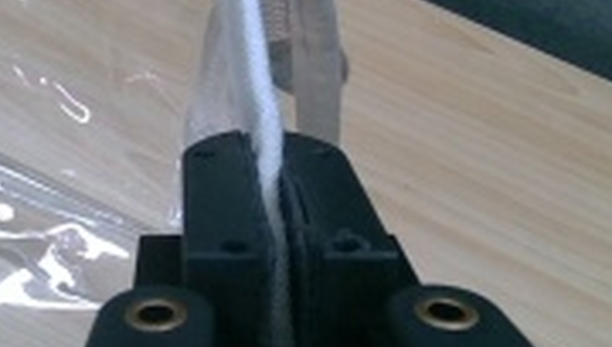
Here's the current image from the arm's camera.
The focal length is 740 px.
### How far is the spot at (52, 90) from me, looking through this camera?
About 34.4 centimeters

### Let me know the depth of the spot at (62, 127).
About 33.4 centimeters

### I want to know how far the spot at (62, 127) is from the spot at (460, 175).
About 19.4 centimeters

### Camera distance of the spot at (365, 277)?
About 7.8 centimeters

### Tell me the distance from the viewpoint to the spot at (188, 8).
About 39.7 centimeters

